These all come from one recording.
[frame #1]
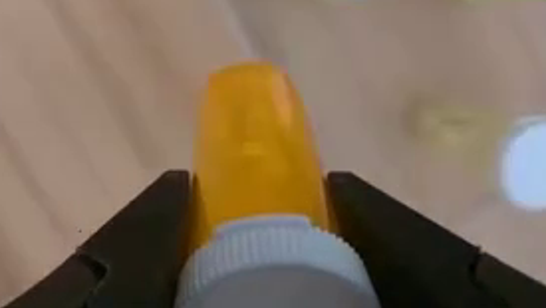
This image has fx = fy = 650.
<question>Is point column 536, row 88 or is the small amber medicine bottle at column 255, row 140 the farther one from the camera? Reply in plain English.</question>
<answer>Point column 536, row 88.</answer>
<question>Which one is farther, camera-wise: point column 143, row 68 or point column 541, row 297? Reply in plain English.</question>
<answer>Point column 143, row 68 is farther.</answer>
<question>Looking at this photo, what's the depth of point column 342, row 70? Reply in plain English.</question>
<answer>It's about 0.249 m away.</answer>
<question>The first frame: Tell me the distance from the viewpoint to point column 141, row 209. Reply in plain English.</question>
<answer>It's roughly 0.088 m from the lens.</answer>
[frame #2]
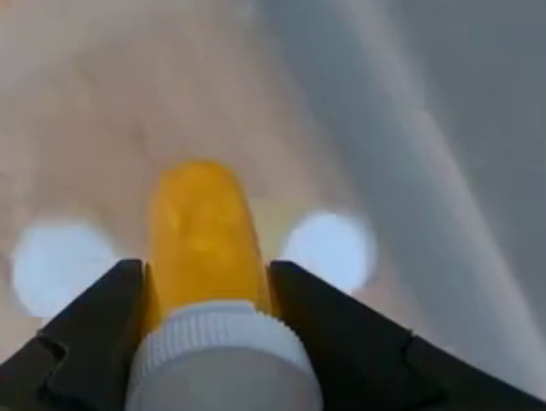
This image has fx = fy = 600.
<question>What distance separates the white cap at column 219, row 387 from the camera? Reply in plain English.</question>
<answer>I'd say 0.078 m.</answer>
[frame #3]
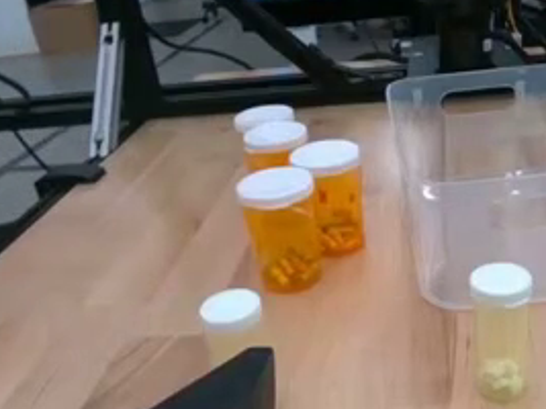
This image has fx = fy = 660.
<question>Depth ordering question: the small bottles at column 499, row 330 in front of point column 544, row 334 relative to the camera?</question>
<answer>yes</answer>
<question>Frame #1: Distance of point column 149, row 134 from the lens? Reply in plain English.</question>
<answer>Around 0.236 m.</answer>
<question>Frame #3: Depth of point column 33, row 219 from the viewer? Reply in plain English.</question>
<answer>About 0.550 m.</answer>
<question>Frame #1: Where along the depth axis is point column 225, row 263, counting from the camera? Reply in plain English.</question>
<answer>Approximately 0.077 m.</answer>
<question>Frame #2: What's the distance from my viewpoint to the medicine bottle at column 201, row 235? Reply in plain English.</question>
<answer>Depth: 0.107 m.</answer>
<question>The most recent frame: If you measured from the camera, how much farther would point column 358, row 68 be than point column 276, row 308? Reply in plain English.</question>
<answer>Looks like 0.367 m.</answer>
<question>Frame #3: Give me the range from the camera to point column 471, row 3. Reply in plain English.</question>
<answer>Close to 0.481 m.</answer>
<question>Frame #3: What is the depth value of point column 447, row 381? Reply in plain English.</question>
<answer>Estimated at 0.297 m.</answer>
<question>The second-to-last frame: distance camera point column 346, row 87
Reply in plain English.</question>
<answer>Looks like 0.236 m.</answer>
